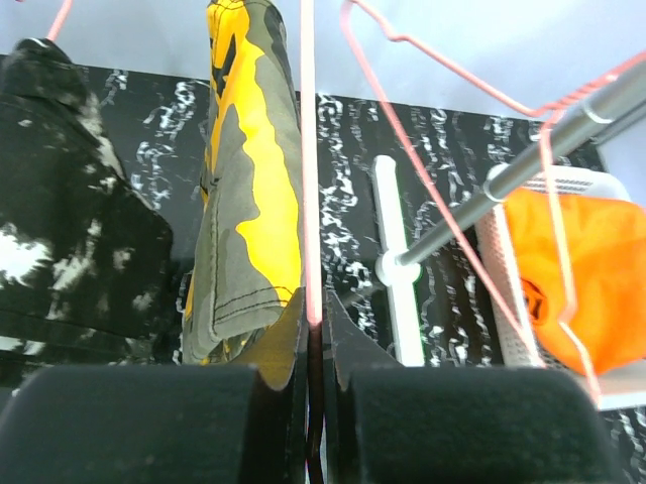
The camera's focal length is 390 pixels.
In the real scene, the spot at pixel column 472, row 120 and the spot at pixel column 182, row 185 are separated by 55 centimeters, point to point.
The spot at pixel column 182, row 185 sits 56 centimeters from the camera.
The spot at pixel column 472, row 120 sits 76 centimeters from the camera.
The depth of the spot at pixel column 317, row 438 is 11 centimeters.
Judging by eye, the spot at pixel column 336, row 21 is 55 centimeters from the camera.
Comparing the spot at pixel column 80, row 77 and the spot at pixel column 583, row 157, the smaller distance from the camera belongs to the spot at pixel column 80, row 77.
Measured from the camera, the spot at pixel column 624, row 145 is 80 centimeters away.
